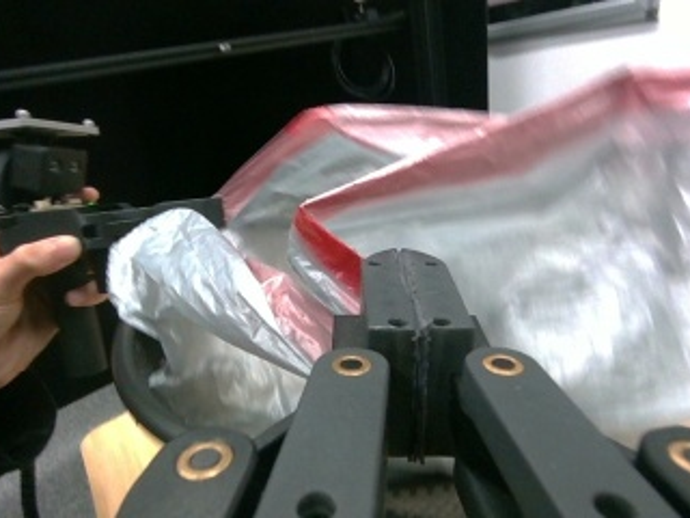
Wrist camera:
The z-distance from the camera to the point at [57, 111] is 115.3 cm.
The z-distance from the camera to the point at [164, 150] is 133.5 cm.
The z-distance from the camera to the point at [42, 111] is 113.6 cm.
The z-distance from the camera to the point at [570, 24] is 147.5 cm.
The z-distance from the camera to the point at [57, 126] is 29.3 cm.
